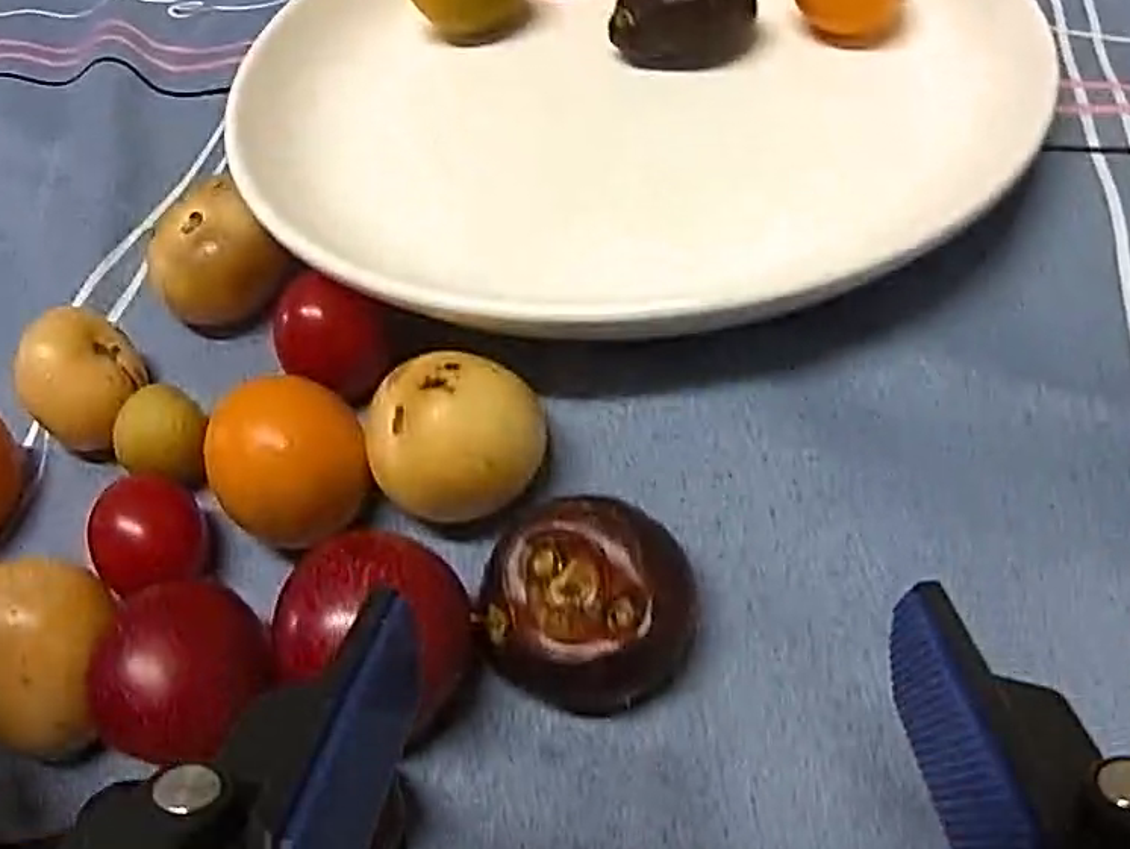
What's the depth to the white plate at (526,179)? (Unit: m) Looks like 0.267 meters.
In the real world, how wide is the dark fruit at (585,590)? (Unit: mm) Something like 41 millimeters.
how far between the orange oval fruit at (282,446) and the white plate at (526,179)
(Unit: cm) 11.6 centimeters
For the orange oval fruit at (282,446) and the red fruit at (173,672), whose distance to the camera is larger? The orange oval fruit is further away.
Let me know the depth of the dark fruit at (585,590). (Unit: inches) Looks like 6.6 inches.
